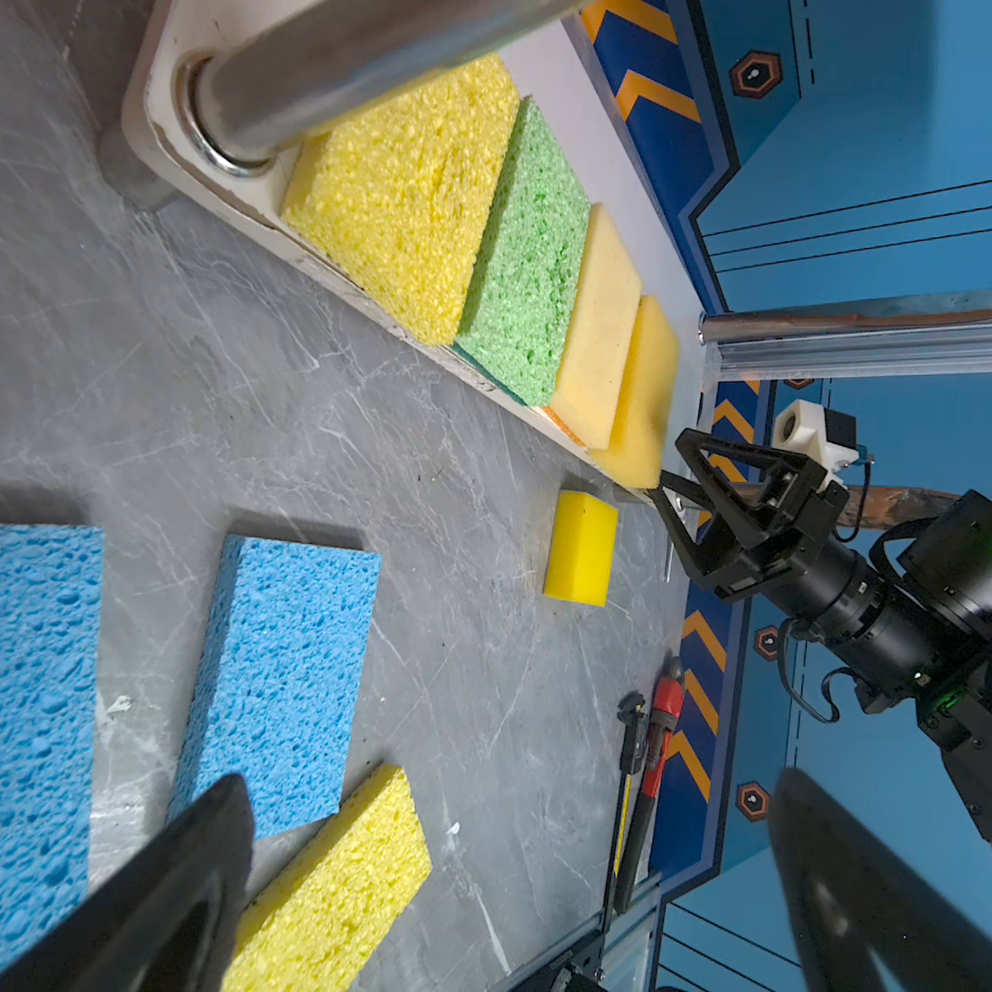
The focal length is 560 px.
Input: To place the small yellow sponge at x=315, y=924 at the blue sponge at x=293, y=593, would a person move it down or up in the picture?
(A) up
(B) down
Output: A
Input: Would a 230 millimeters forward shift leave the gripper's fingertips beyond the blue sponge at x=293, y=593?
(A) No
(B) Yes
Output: B
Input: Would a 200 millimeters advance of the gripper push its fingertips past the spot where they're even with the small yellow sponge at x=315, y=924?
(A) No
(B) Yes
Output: B
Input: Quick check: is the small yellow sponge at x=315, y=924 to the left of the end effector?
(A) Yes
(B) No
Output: A
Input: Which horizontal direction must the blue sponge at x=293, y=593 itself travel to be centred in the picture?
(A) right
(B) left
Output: A
